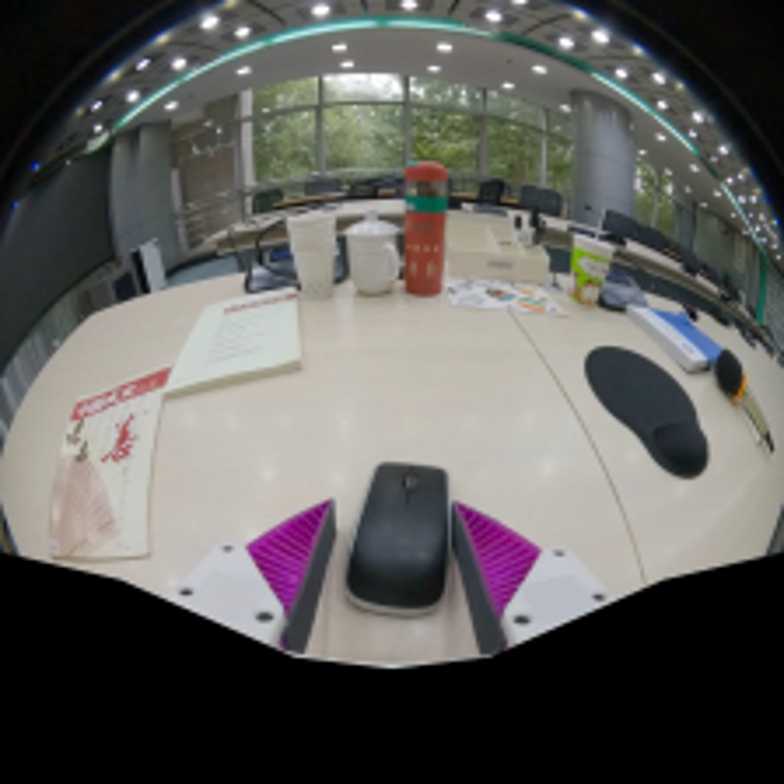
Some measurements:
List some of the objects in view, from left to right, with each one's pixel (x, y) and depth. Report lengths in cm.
1. white paper notebook: [236, 337], 38.0 cm
2. white paper cup: [313, 267], 44.9 cm
3. white lidded mug: [313, 236], 41.2 cm
4. white paper cup: [313, 232], 40.8 cm
5. white lidded mug: [372, 253], 43.5 cm
6. red bottle: [425, 180], 37.1 cm
7. beige box: [481, 246], 56.2 cm
8. colorful sticker sheet: [530, 299], 49.9 cm
9. green and white cup: [589, 257], 41.3 cm

